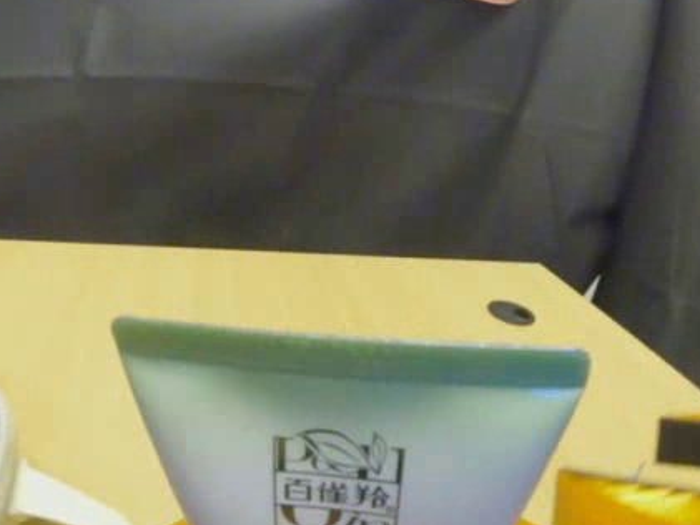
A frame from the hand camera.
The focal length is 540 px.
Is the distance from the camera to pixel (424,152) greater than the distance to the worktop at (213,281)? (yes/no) yes
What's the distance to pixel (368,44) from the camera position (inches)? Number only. 32.9
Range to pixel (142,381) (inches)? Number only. 2.9
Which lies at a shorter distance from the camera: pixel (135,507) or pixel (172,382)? pixel (172,382)
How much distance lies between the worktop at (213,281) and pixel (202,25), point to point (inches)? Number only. 19.2
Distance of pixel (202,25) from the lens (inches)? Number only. 30.0
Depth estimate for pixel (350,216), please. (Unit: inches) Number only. 37.6
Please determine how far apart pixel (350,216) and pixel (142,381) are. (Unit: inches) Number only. 35.0
